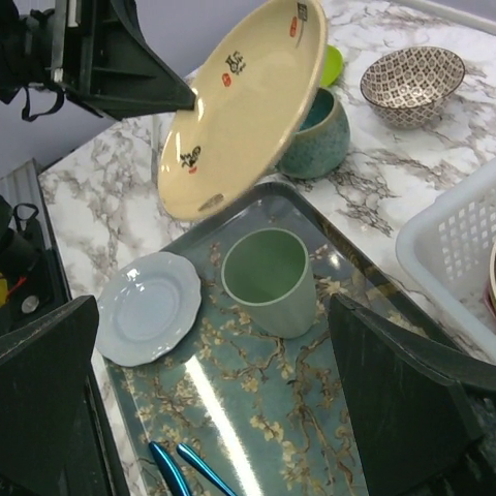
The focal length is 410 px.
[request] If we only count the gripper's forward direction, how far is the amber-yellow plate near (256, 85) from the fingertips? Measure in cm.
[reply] 17.2cm.
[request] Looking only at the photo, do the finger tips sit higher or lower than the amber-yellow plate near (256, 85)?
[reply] The finger tips are lower in the photo.
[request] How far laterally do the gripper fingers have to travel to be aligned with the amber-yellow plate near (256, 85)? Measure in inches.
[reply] Approximately 1.0in to the right.
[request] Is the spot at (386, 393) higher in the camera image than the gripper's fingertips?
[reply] No.
